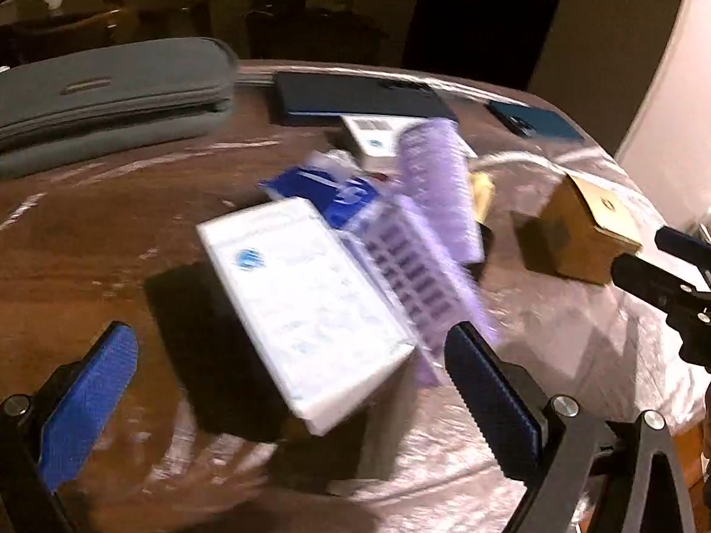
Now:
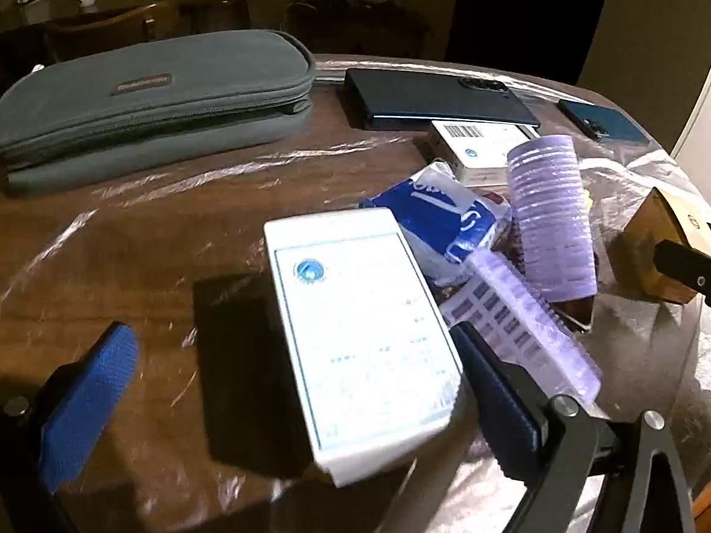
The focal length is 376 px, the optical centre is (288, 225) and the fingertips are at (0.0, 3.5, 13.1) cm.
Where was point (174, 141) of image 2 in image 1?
[112, 134]
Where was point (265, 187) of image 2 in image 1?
[187, 173]
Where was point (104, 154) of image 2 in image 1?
[53, 145]
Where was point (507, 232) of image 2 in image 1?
[393, 207]
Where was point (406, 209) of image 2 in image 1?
[296, 187]
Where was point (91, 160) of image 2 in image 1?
[42, 150]
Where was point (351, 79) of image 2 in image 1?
[277, 82]
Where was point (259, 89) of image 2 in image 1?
[187, 89]
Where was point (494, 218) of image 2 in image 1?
[378, 194]
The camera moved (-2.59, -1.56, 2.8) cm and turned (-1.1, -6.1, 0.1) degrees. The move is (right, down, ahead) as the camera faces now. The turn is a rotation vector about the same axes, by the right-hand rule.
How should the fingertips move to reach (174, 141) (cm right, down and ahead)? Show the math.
Match in image 1: (112, 134)
Lens distortion: too large to triangulate
Depth by eye ~ 20.0 cm
Right of the camera ~ -6.4 cm
Down from the camera ~ -4.7 cm
From the fingertips = (right, down, depth) - fingertips = (-6.4, -4.7, 20.0) - (0.0, 3.5, 13.1) = (-6.4, -8.2, 6.9) cm
If I closed now, would that point be between the fingertips? no
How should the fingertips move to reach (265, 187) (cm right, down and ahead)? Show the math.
Match in image 1: (187, 173)
Lens distortion: too large to triangulate
Depth by eye ~ 19.5 cm
Right of the camera = (x - centre x) * depth / focal length = (265 - 288) * 19.5 / 376 = -1.2 cm
Down from the camera = (y - centre y) * depth / focal length = (187 - 225) * 19.5 / 376 = -2.0 cm
From the fingertips = (right, down, depth) - fingertips = (-1.2, -2.0, 19.5) - (0.0, 3.5, 13.1) = (-1.2, -5.5, 6.4) cm
If I closed now, would that point be between the fingertips? no
